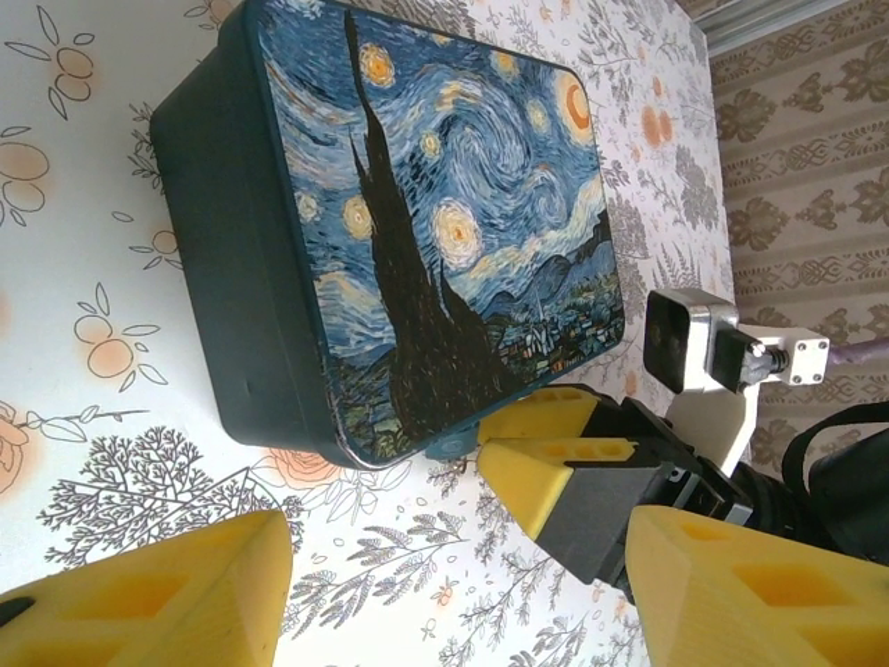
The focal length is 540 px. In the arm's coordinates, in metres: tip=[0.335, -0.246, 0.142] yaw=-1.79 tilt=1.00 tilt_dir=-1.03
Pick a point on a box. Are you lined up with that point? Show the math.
Box: pixel (417, 209)
Where the gripper would land, going straight down: (176, 486)
Error right in the picture ≈ 0.036 m
Error up in the picture ≈ 0.084 m
Picture right, in the arm's axes = (cos(yaw), sin(yaw)) = (cos(-1.79), sin(-1.79)) = (-0.217, -0.976)
Picture up, in the arm's axes = (-sin(yaw), cos(yaw)) = (0.976, -0.217)
Move = error right × picture right + error up × picture up = 0.036 × (-0.217, -0.976) + 0.084 × (0.976, -0.217) = (0.074, -0.053) m
New position = tip + move = (0.335, -0.246) + (0.074, -0.053) = (0.409, -0.299) m
Distance to move = √(0.074² + (-0.053)²) = 0.091 m
Lined up (within 0.02 m)? 0.091 ≥ 0.02, so no
